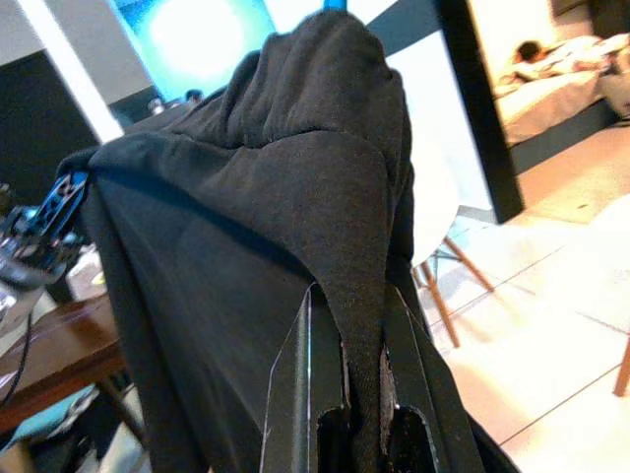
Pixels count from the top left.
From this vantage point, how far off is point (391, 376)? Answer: 6.7 centimetres.
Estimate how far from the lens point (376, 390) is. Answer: 7.2 centimetres.
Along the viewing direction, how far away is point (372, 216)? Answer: 8.8 centimetres.
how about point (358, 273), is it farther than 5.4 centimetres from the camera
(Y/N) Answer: Y.
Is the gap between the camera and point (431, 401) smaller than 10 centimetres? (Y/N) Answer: Y.
